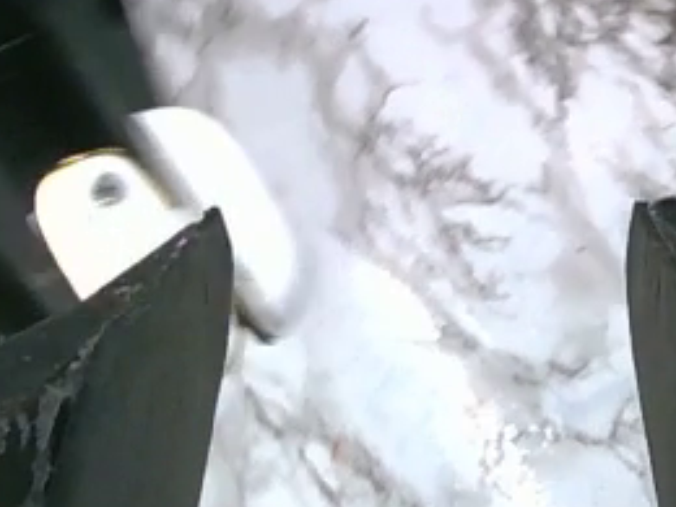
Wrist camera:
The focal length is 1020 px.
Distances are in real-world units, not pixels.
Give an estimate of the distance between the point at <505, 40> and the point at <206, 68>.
179 mm.
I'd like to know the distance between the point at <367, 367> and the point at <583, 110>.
188 mm.
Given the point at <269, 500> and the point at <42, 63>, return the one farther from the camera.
The point at <269, 500>.
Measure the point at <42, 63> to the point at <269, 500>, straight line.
294 mm.
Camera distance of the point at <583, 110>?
562 mm.
